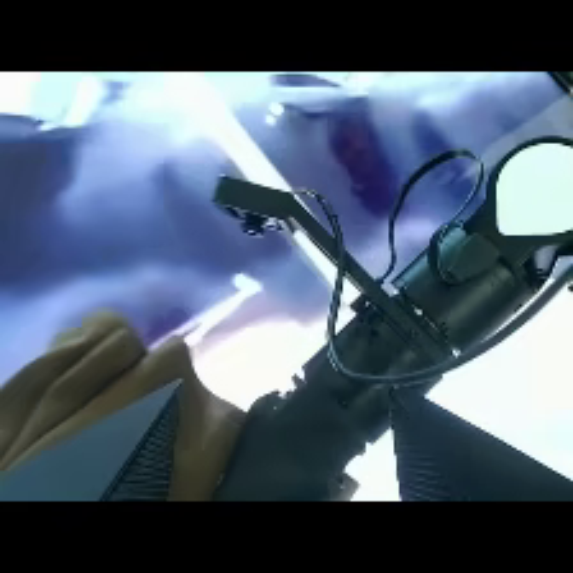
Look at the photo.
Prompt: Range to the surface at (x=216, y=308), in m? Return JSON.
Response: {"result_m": 0.416}

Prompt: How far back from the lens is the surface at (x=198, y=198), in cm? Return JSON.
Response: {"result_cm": 45.3}

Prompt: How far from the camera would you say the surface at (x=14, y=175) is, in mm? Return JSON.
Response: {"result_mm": 411}

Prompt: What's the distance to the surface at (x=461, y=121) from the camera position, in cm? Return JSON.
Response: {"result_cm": 60.4}

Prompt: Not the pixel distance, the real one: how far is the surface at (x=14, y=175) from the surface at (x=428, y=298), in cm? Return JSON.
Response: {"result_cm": 28.4}

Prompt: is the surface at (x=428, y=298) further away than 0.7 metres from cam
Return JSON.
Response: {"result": false}

